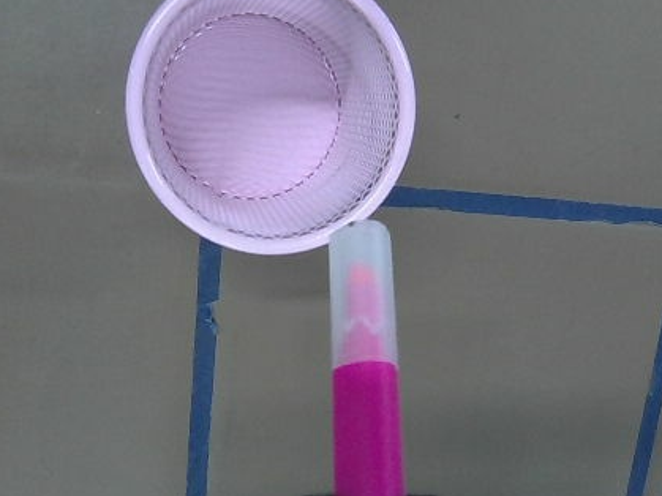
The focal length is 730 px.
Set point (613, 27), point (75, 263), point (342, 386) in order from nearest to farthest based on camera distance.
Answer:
point (342, 386), point (75, 263), point (613, 27)

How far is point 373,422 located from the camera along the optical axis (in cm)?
14.9

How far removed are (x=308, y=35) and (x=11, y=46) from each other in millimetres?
122

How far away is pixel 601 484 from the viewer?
0.40m

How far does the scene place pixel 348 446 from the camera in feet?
0.49

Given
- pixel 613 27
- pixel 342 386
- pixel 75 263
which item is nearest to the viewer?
pixel 342 386

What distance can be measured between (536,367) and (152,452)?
0.643 ft

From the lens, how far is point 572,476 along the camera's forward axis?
39.3 centimetres

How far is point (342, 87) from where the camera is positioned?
314 mm

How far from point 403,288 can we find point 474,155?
0.07 meters

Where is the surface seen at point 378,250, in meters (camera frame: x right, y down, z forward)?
(0.011, 0.001, 0.173)

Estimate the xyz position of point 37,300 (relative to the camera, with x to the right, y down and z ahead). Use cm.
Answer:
(-13.1, 2.4, 32.4)

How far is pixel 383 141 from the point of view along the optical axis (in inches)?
9.89

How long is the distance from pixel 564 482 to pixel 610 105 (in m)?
0.20

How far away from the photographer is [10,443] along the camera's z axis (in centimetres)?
33.4

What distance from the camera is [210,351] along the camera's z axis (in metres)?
0.34

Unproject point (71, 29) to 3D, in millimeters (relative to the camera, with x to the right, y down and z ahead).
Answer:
(-107, -90, 305)

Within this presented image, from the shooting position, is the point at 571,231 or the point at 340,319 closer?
the point at 340,319

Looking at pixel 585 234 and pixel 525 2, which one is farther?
pixel 585 234

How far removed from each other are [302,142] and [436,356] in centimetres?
12.5

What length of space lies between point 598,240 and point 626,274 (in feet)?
0.08

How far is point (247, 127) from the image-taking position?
0.32 metres

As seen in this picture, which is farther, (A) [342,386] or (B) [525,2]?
(B) [525,2]
